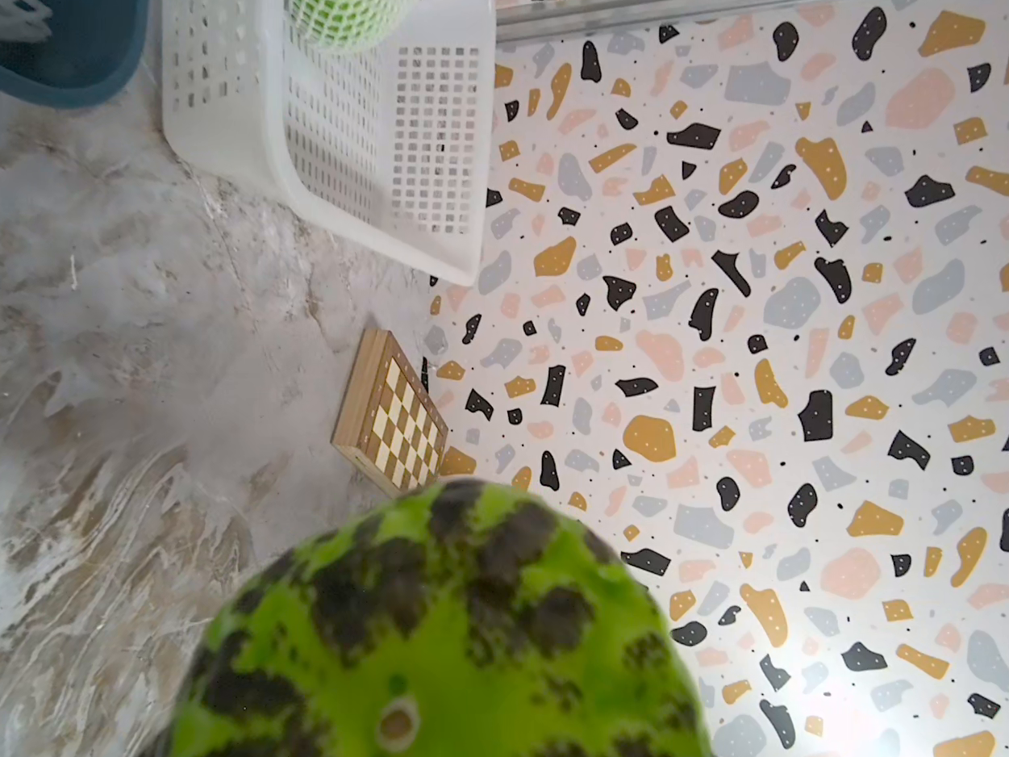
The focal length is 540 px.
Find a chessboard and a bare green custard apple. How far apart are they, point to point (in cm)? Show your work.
Chessboard: at (389, 436), depth ≈ 56.3 cm
Bare green custard apple: at (427, 631), depth ≈ 6.3 cm
Gap across the image ≈ 4.4 cm
Depth gap = 56.3 - 6.3 = 50.0 cm
Total distance = sqrt(gap across the image^2 + depth gap^2) = sqrt(4.4^2 + 50.0^2) = 50.2 cm
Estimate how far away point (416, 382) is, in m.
0.620
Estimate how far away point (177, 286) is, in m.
0.325
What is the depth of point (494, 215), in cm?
73.9
